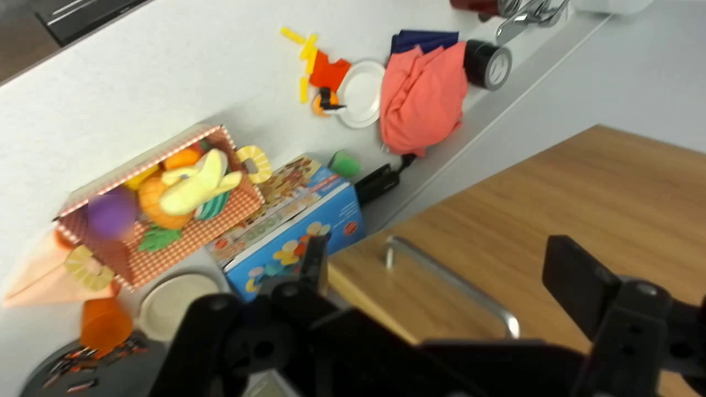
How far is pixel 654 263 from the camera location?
1.005 feet

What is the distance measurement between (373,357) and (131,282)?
0.704 meters

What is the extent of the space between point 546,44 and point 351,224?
951 mm

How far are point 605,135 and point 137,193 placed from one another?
0.692 meters

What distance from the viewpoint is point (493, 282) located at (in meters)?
0.289

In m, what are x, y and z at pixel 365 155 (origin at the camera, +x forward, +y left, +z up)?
(1.006, -0.028, 0.108)

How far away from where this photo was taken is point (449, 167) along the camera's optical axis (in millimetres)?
1062

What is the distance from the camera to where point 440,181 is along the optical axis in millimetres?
1041

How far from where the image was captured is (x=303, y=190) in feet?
2.576

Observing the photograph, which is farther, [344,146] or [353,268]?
[344,146]

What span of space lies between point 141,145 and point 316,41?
1.216 ft

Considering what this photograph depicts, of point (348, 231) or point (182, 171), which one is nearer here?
point (182, 171)

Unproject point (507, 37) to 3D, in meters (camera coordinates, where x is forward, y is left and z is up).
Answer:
(1.154, -0.436, 0.460)

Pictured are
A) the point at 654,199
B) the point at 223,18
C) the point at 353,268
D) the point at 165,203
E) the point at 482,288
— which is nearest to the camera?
the point at 482,288

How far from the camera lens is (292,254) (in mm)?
746

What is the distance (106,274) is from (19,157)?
7.98 inches

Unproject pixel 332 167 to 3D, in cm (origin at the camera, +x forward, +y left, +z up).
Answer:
(93.0, 5.0, 7.3)

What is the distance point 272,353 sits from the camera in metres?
0.116

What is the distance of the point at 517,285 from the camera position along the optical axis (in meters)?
0.286

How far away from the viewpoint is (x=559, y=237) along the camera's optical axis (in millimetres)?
146

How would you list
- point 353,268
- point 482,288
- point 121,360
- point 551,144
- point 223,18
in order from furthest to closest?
point 551,144 > point 121,360 > point 223,18 > point 353,268 > point 482,288

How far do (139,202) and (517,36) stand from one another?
109.2cm
